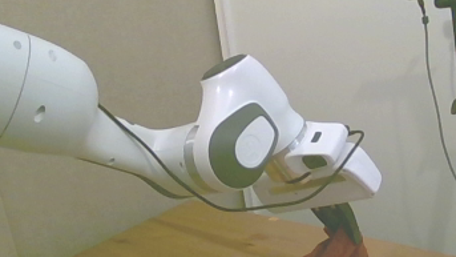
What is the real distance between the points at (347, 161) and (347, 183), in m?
0.04
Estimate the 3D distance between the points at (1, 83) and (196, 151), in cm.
23.3
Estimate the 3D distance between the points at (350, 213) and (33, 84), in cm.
49.1
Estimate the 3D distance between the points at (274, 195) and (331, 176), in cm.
11.3
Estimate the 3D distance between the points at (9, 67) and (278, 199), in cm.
44.7
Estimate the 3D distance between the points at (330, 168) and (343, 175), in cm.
2.7
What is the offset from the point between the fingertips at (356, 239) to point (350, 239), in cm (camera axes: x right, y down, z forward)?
-1.2, -0.2, -1.1
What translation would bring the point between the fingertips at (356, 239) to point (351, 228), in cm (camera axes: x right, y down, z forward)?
-1.3, -2.1, -2.8
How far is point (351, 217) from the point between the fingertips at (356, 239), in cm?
4.6
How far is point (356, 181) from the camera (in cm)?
69.2
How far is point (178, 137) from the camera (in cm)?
65.0
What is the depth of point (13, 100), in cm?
44.0
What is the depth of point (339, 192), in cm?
72.1
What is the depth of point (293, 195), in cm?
76.7
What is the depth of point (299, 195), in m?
0.76
